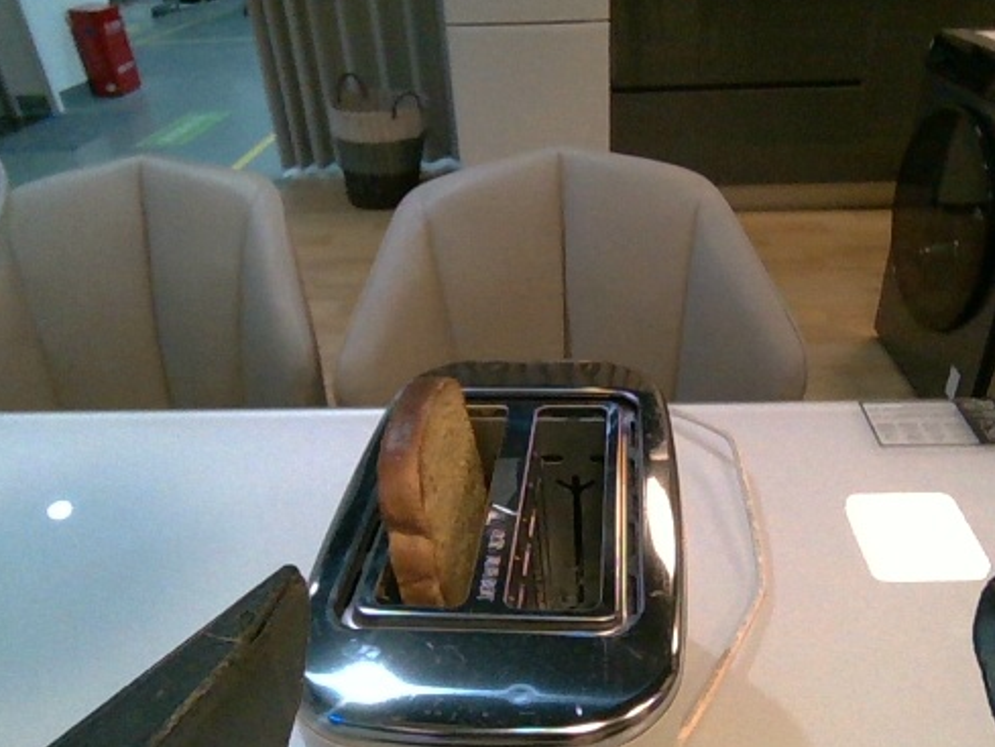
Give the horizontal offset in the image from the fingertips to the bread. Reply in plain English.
2.7 in left, more or less.
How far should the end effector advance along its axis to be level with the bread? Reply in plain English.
It's 8.4 in.
